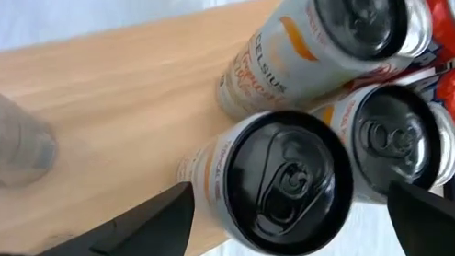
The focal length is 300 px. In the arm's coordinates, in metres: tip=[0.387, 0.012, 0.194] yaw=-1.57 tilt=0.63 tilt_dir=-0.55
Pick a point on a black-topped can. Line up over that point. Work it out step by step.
Black-topped can: pixel (282, 180)
Where the gripper would land: (288, 198)
Offset right in the image ≈ -0.003 m
Offset up in the image ≈ 0.007 m
Image right, in the arm's axes = (cos(yaw), sin(yaw)) = (cos(-1.57), sin(-1.57)) = (0.001, -1.000)
Image up, in the arm's axes = (-sin(yaw), cos(yaw)) = (1.000, 0.001)
Move = offset right × image right + offset up × image up = -0.003 × (0.001, -1.000) + 0.007 × (1.000, 0.001) = (0.007, 0.003) m
Target = tip + move = (0.387, 0.012) + (0.007, 0.003) = (0.394, 0.015) m
Distance to move = √(0.007² + 0.003²) = 0.008 m
Lined up before the move (within 0.02 m)? 0.008 < 0.02, so yes
